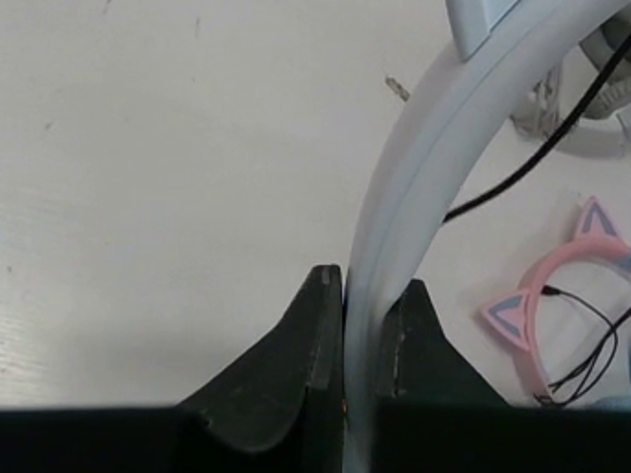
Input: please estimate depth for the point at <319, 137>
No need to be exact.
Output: 57 cm
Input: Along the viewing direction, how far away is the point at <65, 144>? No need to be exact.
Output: 49 cm
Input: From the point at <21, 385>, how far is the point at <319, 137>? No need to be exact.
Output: 27 cm
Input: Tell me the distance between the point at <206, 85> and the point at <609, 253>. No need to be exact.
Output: 37 cm
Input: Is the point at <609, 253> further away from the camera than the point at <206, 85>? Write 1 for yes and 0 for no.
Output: 1
